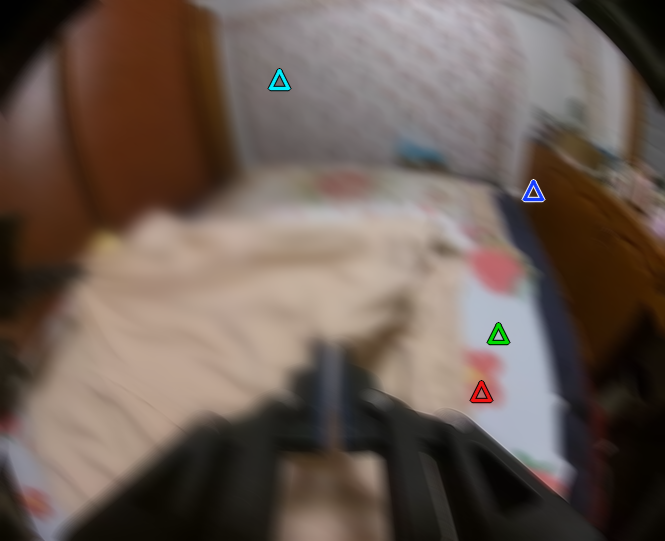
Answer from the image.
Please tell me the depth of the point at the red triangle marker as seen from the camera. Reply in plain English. Roughly 16.3 centimetres.
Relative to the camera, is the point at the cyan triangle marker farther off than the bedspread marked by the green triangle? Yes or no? yes
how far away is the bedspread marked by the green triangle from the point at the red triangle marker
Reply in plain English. About 6.4 centimetres, straight-line.
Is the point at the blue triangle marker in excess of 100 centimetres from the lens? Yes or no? yes
